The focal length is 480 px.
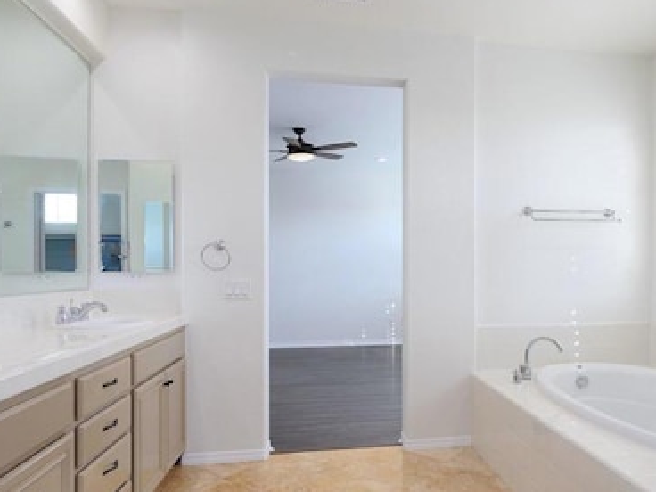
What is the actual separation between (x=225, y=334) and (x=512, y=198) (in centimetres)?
207

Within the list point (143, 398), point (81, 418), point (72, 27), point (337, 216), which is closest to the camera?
point (81, 418)

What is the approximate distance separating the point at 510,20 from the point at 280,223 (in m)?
4.73

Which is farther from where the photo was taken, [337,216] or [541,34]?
[337,216]

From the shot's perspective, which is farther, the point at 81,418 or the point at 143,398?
the point at 143,398

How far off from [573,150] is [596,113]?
0.33 m

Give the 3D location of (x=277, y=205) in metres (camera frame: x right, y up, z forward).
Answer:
(-0.66, 0.56, 7.15)

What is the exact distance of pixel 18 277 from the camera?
2.45 metres

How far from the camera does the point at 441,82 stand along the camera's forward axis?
10.2 ft

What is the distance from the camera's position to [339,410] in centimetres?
383

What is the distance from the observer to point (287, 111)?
5038mm

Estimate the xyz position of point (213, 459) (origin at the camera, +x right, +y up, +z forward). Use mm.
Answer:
(-659, -1282, 2937)

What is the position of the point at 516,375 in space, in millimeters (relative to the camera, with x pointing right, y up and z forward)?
(1157, -791, 2733)

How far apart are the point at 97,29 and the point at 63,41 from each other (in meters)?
0.21

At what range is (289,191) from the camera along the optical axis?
7.16 metres

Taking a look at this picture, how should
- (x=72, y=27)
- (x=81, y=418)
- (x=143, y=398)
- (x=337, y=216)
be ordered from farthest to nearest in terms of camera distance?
1. (x=337, y=216)
2. (x=72, y=27)
3. (x=143, y=398)
4. (x=81, y=418)

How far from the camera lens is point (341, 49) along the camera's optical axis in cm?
309

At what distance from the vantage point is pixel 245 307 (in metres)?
3.00

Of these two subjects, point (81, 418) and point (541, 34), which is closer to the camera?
point (81, 418)

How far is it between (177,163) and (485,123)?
1.98 m

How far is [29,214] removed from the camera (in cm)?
257

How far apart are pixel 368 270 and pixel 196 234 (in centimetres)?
446

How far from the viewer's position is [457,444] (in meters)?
2.97
